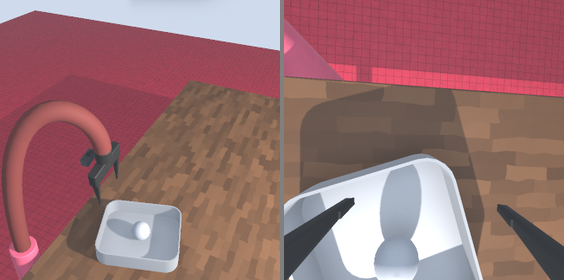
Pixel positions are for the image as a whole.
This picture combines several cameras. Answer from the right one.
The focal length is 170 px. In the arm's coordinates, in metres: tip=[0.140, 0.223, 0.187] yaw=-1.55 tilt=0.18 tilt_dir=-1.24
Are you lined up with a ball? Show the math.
Ball: at (396, 262)
Where the gripper would land: (410, 167)
Gap right in the picture ≈ -0.019 m
Gap up in the picture ≈ -0.113 m
Picture right, in the arm's axes = (cos(yaw), sin(yaw)) = (cos(-1.55), sin(-1.55)) = (0.021, -1.000)
Picture up, in the arm's axes = (-sin(yaw), cos(yaw)) = (1.000, 0.021)
Move = gap right × picture right + gap up × picture up = -0.019 × (0.021, -1.000) + (-0.113) × (1.000, 0.021) = (-0.113, 0.017) m
Goal = tip + move = (0.140, 0.223) + (-0.113, 0.017) = (0.027, 0.240) m
Length of the move = √((-0.113)² + 0.017²) = 0.114 m
Lined up (within 0.02 m)? 0.114 ≥ 0.02, so no
